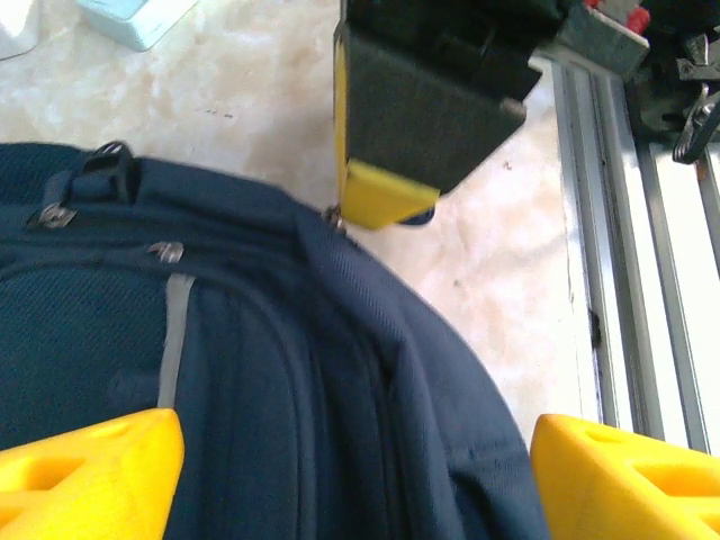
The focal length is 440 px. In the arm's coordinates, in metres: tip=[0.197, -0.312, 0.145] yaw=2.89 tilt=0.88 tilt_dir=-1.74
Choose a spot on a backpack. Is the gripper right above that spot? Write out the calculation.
Backpack: pixel (163, 284)
Where the gripper would land: (381, 457)
Error right in the image ≈ -0.075 m
Error up in the image ≈ 0.055 m
Image right, in the arm's axes = (cos(yaw), sin(yaw)) = (cos(2.89), sin(2.89)) = (-0.969, 0.249)
Image up, in the arm's axes = (-sin(yaw), cos(yaw)) = (-0.249, -0.969)
Move = error right × image right + error up × image up = -0.075 × (-0.969, 0.249) + 0.055 × (-0.249, -0.969) = (0.059, -0.072) m
New position = tip + move = (0.197, -0.312) + (0.059, -0.072) = (0.256, -0.384) m
Distance to move = √(0.059² + (-0.072)²) = 0.093 m
Lined up (within 0.02 m)? 0.093 ≥ 0.02, so no
